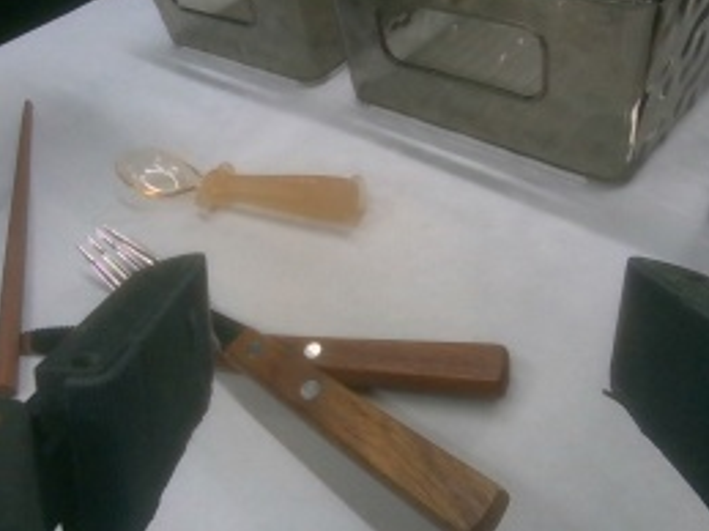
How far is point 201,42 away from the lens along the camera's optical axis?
1.267 ft

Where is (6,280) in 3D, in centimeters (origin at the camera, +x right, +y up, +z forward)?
(-15.6, -0.7, 26.7)

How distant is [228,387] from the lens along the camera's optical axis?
207mm

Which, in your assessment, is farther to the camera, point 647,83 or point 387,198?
point 387,198

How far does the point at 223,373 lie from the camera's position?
0.692ft

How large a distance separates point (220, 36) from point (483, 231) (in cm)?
22.7

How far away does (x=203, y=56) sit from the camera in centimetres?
38.9

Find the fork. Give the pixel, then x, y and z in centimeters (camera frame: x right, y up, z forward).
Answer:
(119,255), at (-10.5, 0.4, 26.7)

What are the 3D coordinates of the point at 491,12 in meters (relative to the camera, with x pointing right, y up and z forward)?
(0.051, 0.094, 0.217)

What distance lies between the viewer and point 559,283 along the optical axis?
21.0cm

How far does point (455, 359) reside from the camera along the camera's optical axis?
0.184 metres

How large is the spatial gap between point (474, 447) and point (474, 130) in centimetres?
14.7

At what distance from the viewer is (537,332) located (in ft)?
0.648

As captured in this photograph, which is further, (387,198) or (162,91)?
(162,91)

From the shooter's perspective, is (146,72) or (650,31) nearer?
(650,31)

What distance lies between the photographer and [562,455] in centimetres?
16.9

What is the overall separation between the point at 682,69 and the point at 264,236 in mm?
180

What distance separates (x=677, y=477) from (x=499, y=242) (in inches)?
3.95
